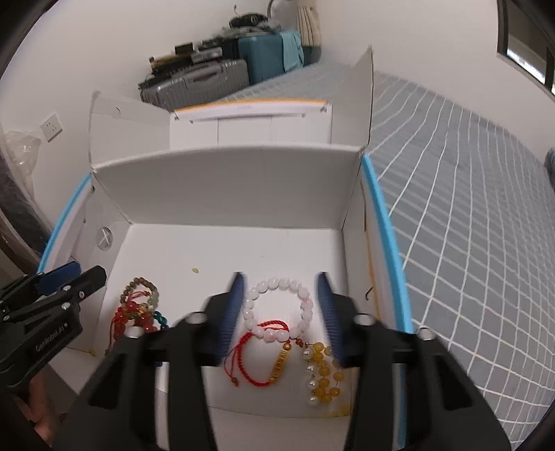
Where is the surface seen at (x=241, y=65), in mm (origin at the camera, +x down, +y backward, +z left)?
(-694, -719, 178)

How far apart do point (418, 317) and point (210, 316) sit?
8.77 inches

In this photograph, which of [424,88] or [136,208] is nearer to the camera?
[136,208]

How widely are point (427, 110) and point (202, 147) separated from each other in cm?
86.8

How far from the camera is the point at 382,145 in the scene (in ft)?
1.44

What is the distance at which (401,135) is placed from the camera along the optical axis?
0.48m

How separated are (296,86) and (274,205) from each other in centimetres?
72.2

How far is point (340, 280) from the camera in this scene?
0.23 metres

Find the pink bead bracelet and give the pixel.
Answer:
(277, 308)

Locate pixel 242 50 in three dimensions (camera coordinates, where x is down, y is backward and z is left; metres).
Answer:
(-0.796, -0.715, 0.183)

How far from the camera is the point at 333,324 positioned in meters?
0.08

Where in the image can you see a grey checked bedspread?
(468,207)

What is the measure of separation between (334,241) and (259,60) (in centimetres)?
92.5

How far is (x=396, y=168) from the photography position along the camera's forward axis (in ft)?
1.22

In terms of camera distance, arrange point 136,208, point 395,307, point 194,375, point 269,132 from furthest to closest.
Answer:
point 269,132
point 136,208
point 395,307
point 194,375

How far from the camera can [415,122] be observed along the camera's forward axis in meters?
0.56

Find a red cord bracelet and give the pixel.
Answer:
[257,354]

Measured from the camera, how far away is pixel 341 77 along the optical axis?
2.581ft

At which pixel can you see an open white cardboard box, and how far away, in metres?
(226, 187), 0.220 metres

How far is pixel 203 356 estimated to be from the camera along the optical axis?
6.2cm

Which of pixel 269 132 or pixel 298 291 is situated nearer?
pixel 298 291
